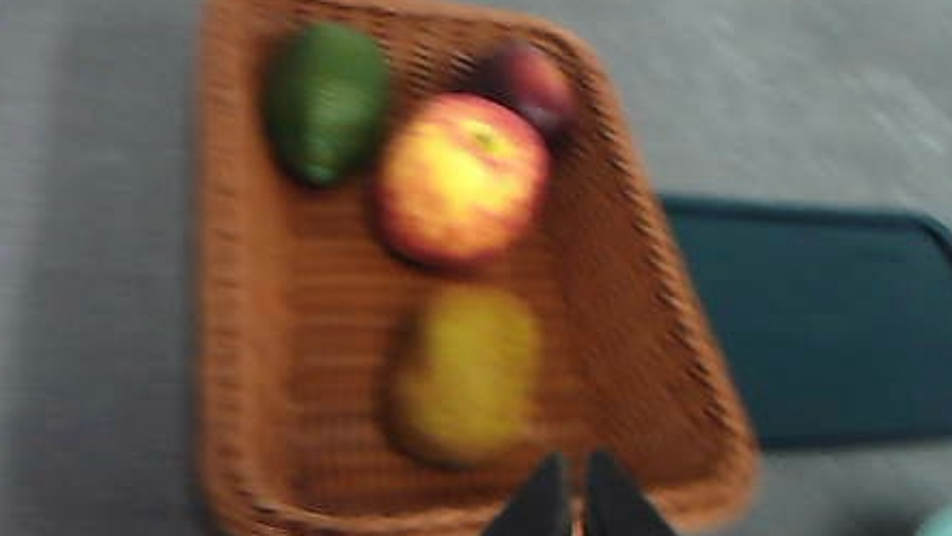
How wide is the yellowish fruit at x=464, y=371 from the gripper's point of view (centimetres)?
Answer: 5.5
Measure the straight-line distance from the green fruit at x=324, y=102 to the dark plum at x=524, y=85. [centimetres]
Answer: 9.2
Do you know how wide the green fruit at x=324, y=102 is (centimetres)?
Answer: 5.4
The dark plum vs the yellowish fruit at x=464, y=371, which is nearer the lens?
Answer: yellowish fruit
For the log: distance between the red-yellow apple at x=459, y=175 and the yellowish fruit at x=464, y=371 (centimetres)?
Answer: 8.8
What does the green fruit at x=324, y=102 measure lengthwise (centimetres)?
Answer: 7.6
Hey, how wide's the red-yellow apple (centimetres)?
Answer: 6.9
